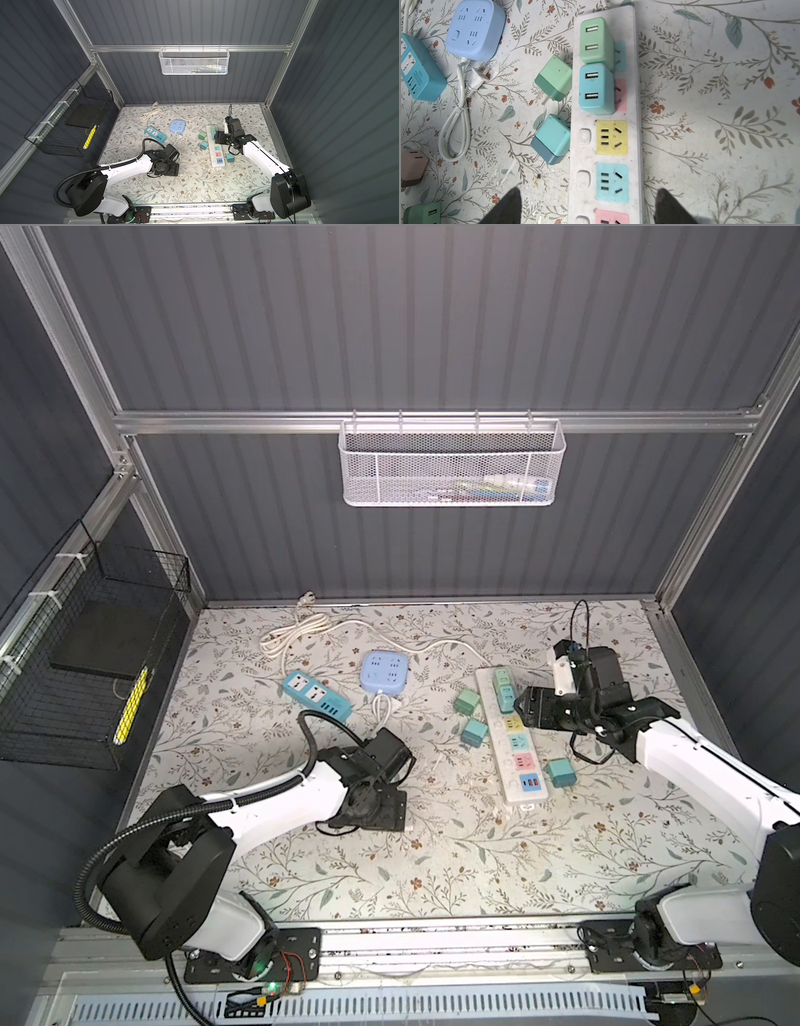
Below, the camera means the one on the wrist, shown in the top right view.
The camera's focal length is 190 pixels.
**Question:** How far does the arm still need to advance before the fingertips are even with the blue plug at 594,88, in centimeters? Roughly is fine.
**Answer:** 9

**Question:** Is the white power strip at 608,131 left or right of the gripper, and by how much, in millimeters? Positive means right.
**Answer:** +24

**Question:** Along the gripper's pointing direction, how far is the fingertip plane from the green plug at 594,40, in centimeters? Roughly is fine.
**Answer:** 11

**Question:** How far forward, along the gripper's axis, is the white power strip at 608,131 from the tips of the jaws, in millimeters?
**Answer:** 99

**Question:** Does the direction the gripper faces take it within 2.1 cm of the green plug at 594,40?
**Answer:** Nope.

